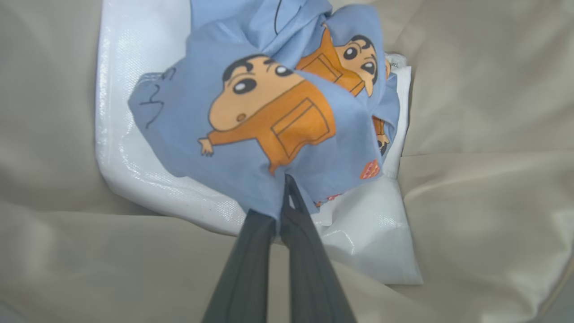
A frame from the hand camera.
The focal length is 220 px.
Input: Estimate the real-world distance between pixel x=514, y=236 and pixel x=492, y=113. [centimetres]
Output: 7 centimetres
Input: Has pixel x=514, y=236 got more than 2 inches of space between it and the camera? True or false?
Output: true
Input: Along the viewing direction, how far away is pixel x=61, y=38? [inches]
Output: 5 inches
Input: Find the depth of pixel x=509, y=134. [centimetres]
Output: 12 centimetres
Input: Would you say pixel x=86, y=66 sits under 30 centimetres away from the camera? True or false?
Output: true
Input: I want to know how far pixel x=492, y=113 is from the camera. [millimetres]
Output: 128 millimetres
